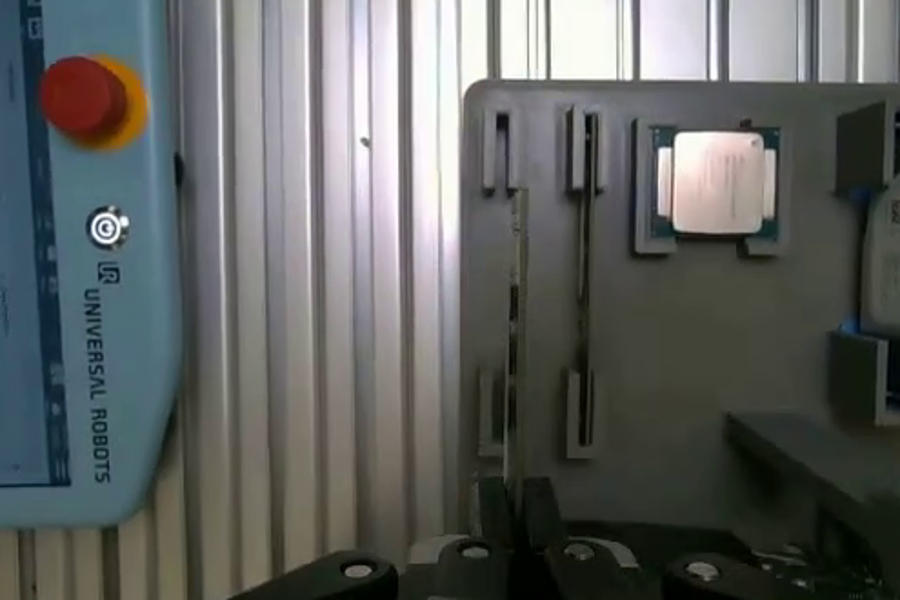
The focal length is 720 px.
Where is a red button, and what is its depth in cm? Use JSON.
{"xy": [82, 95], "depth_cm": 26.3}
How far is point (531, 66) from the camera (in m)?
0.319
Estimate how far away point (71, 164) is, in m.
0.283
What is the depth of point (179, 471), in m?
0.328
